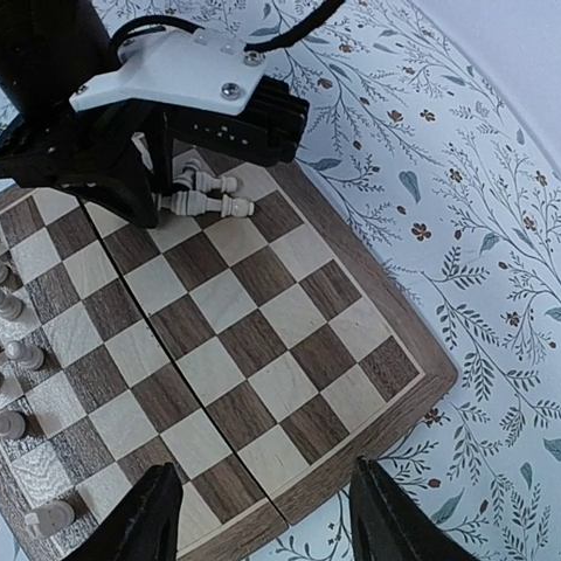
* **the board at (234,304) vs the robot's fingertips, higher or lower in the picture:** higher
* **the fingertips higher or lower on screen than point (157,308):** lower
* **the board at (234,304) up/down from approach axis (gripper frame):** 2.7 cm down
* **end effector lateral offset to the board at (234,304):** 1.4 cm left
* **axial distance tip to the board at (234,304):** 14.3 cm
